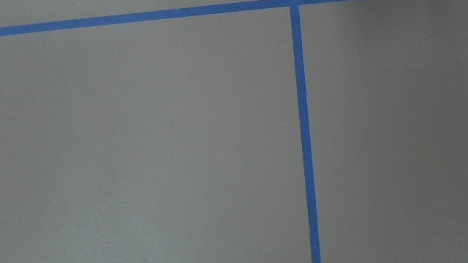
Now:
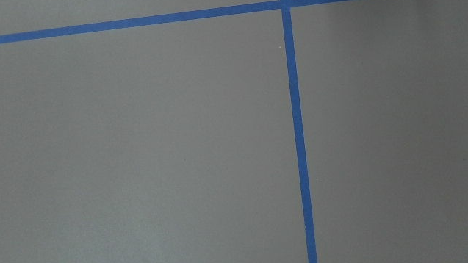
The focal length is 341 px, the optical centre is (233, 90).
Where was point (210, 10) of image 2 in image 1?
[216, 6]
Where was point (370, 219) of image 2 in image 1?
[376, 223]
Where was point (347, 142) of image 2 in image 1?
[354, 145]
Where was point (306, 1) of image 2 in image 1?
out of view
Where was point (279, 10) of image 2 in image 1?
[287, 8]
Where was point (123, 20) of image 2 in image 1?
[126, 15]
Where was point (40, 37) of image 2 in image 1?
[38, 30]
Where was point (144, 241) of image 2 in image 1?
[144, 242]
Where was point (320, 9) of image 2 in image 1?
[330, 7]
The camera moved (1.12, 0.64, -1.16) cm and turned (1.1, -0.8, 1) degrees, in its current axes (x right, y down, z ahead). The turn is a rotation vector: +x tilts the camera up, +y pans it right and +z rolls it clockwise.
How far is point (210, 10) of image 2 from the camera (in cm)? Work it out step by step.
Match in image 1: (216, 6)
Lens distortion: small
With the camera's turn undone = (216, 6) rotated by (-1.1, 0.8, -1) degrees = (219, 13)
Disparity in x = 219 − 210 = 9 px, too small to triangulate
Estimated depth ≈ 40.0 cm
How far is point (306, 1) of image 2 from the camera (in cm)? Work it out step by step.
Match in image 1: out of view, so can't triangulate
Estimated depth ≈ 39.2 cm
